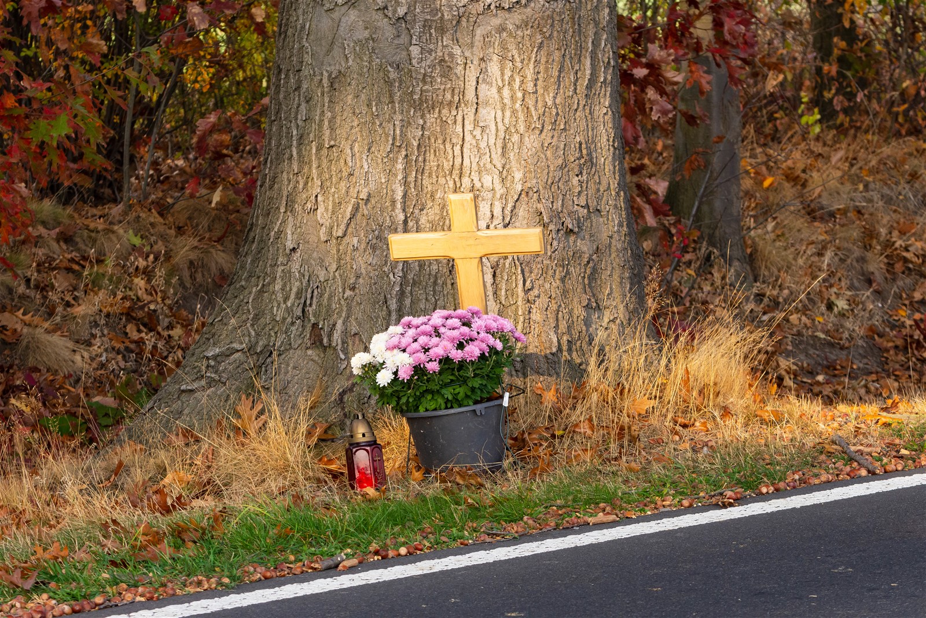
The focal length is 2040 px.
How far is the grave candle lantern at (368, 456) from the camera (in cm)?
899.2
